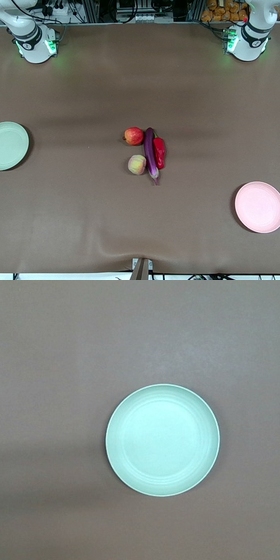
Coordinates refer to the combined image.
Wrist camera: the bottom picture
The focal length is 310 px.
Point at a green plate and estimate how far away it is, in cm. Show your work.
Position in the image: (162, 440)
Endpoints: (105, 440), (219, 440)
Span in the image = 219 - 105 = 114 px
Physical span ~ 22.7 cm
Depth = focal length * physical span / span in the image = 310 * 22.7 / 114 = 61.7 cm
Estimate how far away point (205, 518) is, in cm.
66.3
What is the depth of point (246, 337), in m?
0.59
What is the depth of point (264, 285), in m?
0.57
